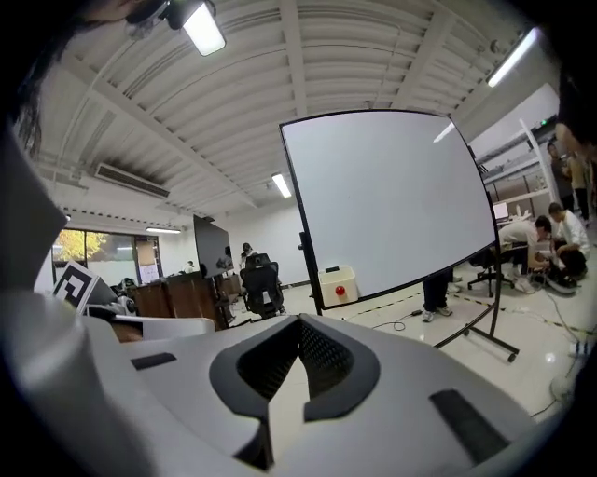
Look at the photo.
From the viewpoint of this shot, is the point at 247,136 under 10 ft away? True or false?
Answer: true
The point at 273,237 is further than the point at 380,290 by how much? Roughly is fine.
Answer: The point at 273,237 sits 12 ft further back.
Compare the depth of the point at 174,175 and the point at 227,218. Which is farther?
Answer: The point at 227,218 is deeper.
What is the distance between the camera and the point at 293,126? Roughly is fine.
Answer: Looks like 2 ft.
Give the depth of the point at 361,223 relative to the camera. Roughly is fine.
Answer: Around 2 ft.
